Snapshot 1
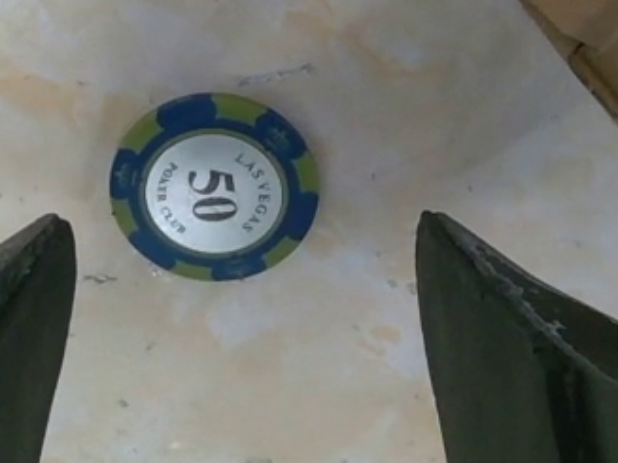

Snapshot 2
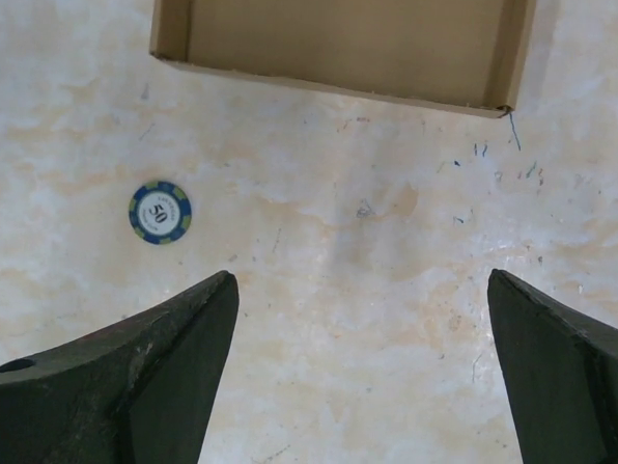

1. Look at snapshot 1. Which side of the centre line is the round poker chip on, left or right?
left
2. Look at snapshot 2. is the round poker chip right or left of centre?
left
